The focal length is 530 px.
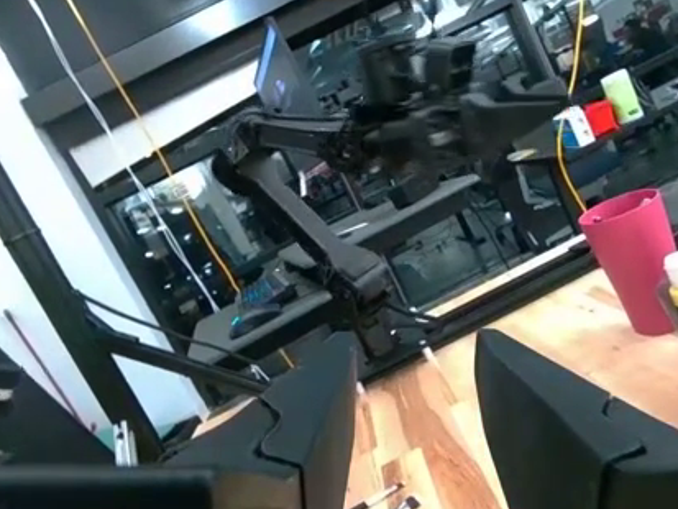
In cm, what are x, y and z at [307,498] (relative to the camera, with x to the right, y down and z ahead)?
(-0.3, 2.8, 6.1)

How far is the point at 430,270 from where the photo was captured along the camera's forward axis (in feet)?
13.47

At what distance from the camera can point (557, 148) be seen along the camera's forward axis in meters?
2.59

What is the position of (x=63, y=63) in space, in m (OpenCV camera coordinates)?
(-1.872, -1.302, 3.752)

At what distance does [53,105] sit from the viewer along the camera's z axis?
379.0cm

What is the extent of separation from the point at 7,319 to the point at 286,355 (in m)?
3.23

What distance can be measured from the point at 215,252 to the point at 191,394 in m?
1.03

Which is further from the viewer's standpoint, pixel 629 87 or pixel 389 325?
pixel 629 87

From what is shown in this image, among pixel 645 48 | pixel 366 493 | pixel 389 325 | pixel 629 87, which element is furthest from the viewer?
pixel 645 48

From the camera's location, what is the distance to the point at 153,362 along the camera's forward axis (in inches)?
30.05

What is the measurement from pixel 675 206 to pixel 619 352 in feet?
10.22

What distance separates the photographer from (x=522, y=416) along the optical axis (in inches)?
3.08

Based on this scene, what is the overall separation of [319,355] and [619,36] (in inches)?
167.31

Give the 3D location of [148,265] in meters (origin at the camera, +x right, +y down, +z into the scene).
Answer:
(-1.373, 0.079, 3.959)

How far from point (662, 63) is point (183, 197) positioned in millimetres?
3306

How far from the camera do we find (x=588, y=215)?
53.9 centimetres

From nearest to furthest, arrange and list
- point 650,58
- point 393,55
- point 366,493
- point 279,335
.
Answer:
point 366,493, point 393,55, point 279,335, point 650,58

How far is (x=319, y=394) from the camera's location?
75mm

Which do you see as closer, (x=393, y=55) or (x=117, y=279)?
(x=393, y=55)

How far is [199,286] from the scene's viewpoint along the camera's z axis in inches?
156.49

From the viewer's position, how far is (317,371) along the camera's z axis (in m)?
0.08

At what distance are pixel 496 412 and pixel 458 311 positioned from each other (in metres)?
0.72

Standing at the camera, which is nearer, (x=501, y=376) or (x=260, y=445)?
(x=260, y=445)
